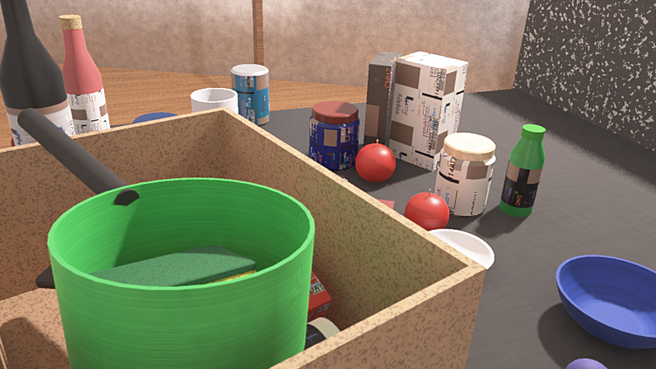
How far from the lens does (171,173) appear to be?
63.0 centimetres

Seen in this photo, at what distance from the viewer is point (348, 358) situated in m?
0.308

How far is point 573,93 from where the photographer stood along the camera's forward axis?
1176 millimetres

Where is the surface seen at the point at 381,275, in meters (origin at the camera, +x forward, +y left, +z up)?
(0.458, -0.047, -0.080)

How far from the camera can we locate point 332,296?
0.537m

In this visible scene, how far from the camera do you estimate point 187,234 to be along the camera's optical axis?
1.450 ft

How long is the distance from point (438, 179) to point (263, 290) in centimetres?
51.0

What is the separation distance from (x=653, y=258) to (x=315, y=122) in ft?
1.707

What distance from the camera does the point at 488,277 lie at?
2.089 ft

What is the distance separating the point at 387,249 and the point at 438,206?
0.265 m

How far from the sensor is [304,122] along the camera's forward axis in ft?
3.560

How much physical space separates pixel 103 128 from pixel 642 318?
824 mm

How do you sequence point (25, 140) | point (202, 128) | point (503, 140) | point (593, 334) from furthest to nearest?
point (503, 140), point (25, 140), point (202, 128), point (593, 334)

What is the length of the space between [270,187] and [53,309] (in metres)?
0.265

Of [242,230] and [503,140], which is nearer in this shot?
[242,230]

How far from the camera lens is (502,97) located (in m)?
1.281

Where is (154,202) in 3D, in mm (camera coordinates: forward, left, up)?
(421, 140, -15)

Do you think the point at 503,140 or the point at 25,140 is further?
the point at 503,140

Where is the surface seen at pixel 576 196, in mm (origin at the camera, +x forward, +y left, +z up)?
(831, -396, -20)

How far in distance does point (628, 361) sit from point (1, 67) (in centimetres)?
79.6

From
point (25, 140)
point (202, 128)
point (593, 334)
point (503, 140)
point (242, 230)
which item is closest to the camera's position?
point (242, 230)

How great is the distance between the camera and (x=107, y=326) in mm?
288
